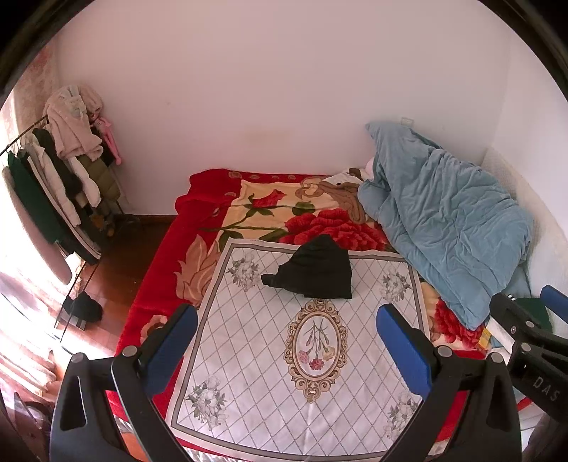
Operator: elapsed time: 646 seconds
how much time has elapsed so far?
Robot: 646 seconds
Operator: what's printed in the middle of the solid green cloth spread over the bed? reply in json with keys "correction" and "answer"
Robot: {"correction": "the cloth isn't solid green, it's white with a diamond pattern", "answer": "an oval frame with flowers inside"}
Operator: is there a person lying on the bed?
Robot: no, nobody's there
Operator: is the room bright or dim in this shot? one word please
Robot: bright
Operator: delta depth the wooden floor at <117, 259> vs the black garment at <314, 270>? (in meters) Round it.
Robot: 0.58
